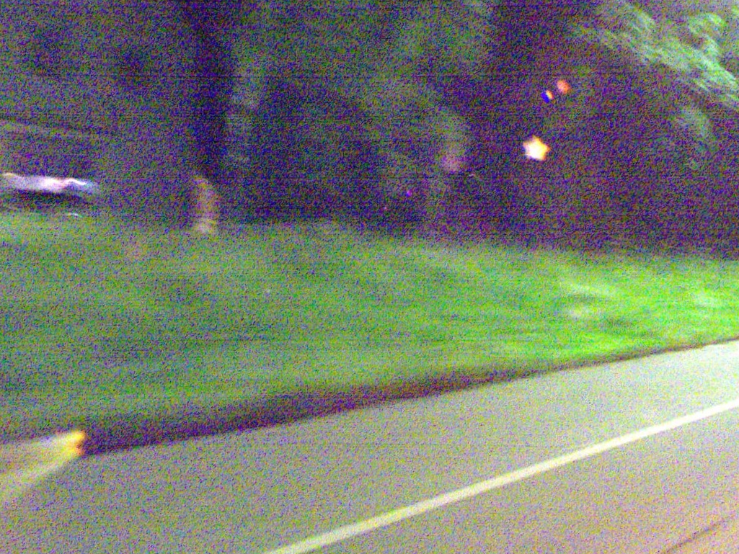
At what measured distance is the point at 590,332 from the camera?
1004 cm

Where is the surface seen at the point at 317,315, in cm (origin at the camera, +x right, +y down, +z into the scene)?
(-58, 40, 783)

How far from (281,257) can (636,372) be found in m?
4.70

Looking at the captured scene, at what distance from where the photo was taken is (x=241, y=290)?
7993mm

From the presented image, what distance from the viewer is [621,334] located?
1022 centimetres

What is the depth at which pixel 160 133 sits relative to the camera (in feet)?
71.7

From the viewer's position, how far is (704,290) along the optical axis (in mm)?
14683

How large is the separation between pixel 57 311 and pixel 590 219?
2037 cm

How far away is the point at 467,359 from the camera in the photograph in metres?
7.39

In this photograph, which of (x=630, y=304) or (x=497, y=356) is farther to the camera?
(x=630, y=304)

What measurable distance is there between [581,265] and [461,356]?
30.4 feet

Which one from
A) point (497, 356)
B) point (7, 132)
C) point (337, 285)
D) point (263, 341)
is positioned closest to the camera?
point (263, 341)

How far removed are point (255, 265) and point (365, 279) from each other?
65.5 inches

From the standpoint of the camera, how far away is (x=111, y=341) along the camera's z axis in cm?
614

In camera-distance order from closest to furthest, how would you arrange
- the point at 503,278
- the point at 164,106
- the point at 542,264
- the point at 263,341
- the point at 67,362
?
the point at 67,362 < the point at 263,341 < the point at 503,278 < the point at 542,264 < the point at 164,106

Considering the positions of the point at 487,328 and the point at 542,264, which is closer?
the point at 487,328

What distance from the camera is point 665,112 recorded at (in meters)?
20.0

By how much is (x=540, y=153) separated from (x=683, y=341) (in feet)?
39.9

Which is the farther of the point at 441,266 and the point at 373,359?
the point at 441,266

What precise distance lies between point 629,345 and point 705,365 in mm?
891

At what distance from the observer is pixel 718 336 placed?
457 inches

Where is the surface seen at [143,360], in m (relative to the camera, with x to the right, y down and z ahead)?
(-1.92, 0.68, 5.96)

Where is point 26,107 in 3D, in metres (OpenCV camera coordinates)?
(-9.46, -4.50, 18.87)
